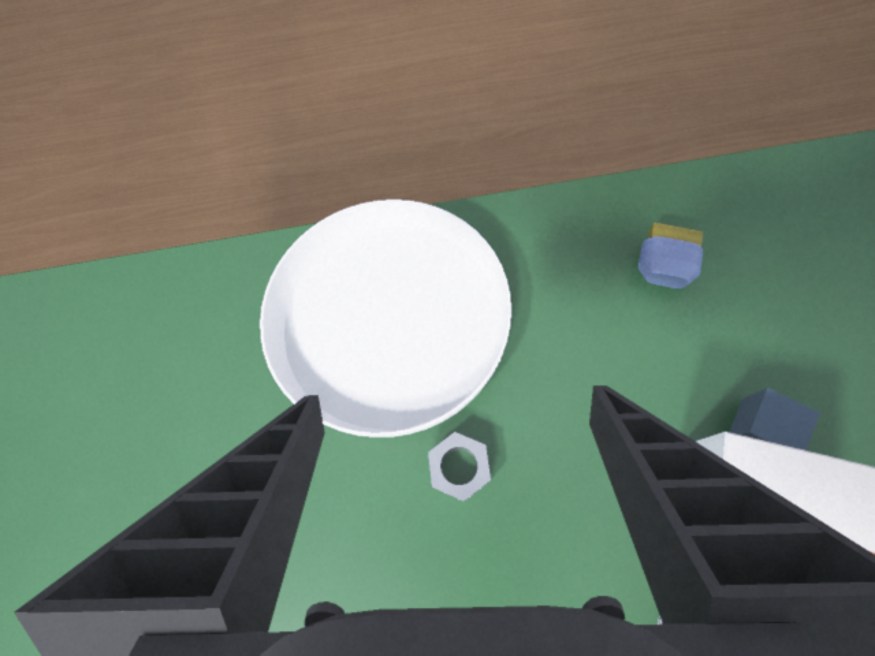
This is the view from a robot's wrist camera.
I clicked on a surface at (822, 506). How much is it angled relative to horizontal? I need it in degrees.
0 degrees
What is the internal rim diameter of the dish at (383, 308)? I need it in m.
0.12 m
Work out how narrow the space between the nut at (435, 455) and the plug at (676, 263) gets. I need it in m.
0.12 m
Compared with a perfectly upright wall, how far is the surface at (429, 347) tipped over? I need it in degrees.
90 degrees
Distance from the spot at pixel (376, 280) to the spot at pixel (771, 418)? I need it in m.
0.19 m
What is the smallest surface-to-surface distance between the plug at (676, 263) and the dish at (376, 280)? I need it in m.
0.07 m
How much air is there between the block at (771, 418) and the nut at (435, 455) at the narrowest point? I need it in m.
0.11 m
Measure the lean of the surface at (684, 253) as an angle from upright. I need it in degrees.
89 degrees
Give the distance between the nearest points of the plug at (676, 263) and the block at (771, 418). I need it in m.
0.06 m
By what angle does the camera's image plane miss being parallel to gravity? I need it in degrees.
70 degrees
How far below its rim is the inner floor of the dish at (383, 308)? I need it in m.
0.02 m
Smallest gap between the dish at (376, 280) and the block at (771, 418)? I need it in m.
0.11 m
